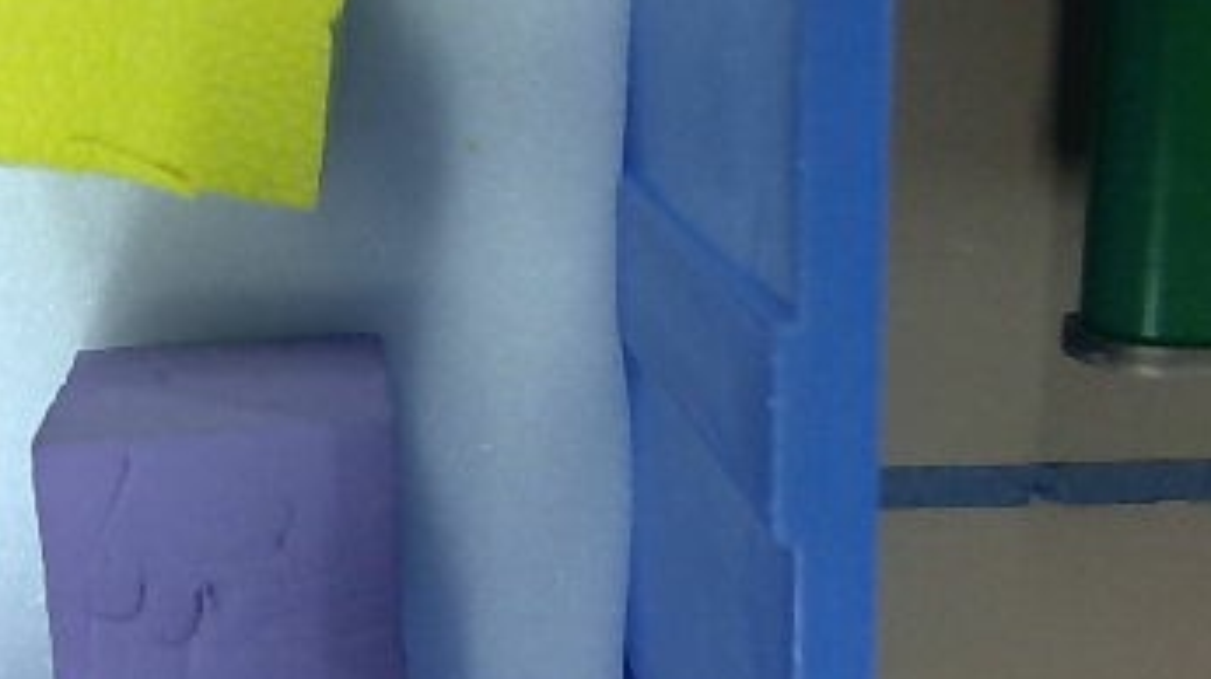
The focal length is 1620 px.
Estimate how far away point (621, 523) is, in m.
0.326
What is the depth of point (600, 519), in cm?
32.5
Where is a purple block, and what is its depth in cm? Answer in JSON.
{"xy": [218, 484], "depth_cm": 25.9}
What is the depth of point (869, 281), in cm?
21.0
